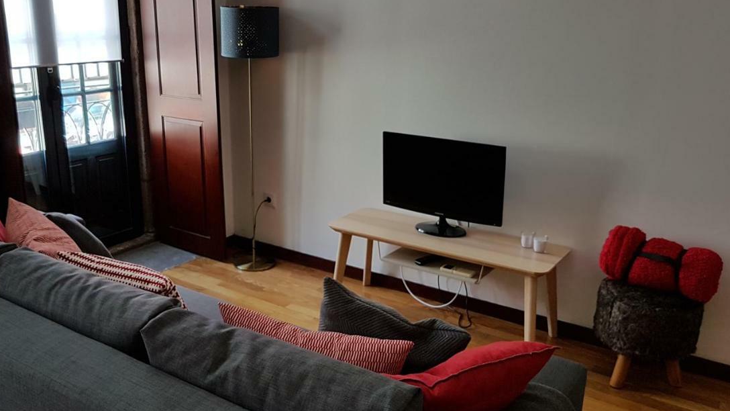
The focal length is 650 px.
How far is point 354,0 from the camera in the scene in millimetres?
3626

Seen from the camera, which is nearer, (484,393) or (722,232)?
(484,393)

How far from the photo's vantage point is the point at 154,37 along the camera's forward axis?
4.06 meters

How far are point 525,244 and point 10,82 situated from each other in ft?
9.12

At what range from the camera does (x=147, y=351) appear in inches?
60.1

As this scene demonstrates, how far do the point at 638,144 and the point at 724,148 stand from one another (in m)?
0.34

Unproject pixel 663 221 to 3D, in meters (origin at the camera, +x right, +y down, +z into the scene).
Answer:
(1.37, 0.07, 3.03)

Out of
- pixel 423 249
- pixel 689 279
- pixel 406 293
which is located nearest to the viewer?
pixel 689 279

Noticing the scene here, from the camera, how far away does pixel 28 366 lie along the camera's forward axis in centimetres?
151

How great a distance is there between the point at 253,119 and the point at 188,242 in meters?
0.94

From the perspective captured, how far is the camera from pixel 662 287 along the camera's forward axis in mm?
2797

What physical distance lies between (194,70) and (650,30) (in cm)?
252

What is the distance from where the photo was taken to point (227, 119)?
426 cm

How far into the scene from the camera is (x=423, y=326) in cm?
166

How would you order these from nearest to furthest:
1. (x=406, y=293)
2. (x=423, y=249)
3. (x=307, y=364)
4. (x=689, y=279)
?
1. (x=307, y=364)
2. (x=689, y=279)
3. (x=423, y=249)
4. (x=406, y=293)

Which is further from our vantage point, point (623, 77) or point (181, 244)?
point (181, 244)

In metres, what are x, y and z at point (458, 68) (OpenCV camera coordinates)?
(0.48, -0.70, 3.39)

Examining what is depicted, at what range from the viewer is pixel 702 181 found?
9.54 feet

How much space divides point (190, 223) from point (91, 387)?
9.71ft

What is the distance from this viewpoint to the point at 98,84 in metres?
4.02

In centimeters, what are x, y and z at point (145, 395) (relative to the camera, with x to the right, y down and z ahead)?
(-47, 40, 138)

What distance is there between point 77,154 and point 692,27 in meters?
3.40
